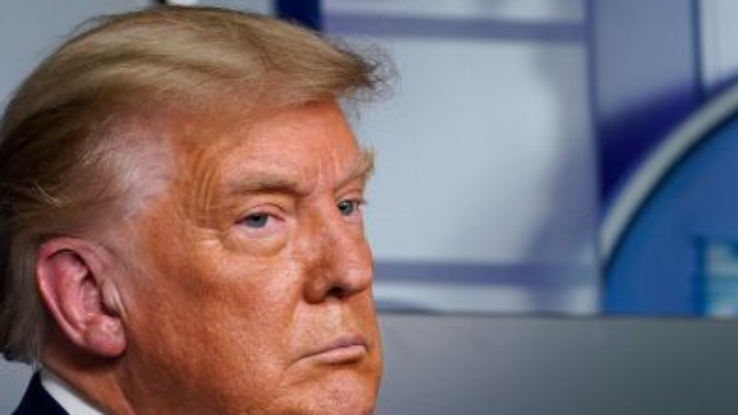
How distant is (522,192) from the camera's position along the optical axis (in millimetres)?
5016

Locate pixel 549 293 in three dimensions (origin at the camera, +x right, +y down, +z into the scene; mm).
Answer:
(349, 167, 4976)

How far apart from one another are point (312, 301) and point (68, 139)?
25 cm

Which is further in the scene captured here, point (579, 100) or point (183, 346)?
point (579, 100)

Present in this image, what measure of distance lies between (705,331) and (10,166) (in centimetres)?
151

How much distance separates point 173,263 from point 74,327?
10 centimetres

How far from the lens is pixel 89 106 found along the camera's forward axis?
2162 mm

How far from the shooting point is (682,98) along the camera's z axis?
5.20 metres

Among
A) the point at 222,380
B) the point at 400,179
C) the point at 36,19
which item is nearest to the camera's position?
the point at 222,380

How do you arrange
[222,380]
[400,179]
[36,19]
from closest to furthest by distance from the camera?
[222,380]
[36,19]
[400,179]

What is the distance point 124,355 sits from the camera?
84.9 inches

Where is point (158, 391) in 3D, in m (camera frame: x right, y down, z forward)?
(-0.17, 0.15, 2.14)

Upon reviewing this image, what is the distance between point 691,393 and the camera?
11.4 feet

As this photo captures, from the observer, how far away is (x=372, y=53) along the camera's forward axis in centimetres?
240

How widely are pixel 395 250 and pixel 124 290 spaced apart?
282cm

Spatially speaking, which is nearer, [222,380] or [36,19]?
[222,380]

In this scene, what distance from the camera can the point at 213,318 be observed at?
2.12 metres

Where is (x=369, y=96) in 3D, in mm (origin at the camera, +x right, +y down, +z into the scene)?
(0, -100, 2326)

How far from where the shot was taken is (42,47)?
3.96m

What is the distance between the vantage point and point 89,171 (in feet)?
7.07

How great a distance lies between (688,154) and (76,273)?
3046 millimetres

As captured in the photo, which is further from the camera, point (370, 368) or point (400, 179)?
point (400, 179)

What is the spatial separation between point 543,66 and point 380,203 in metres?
0.44
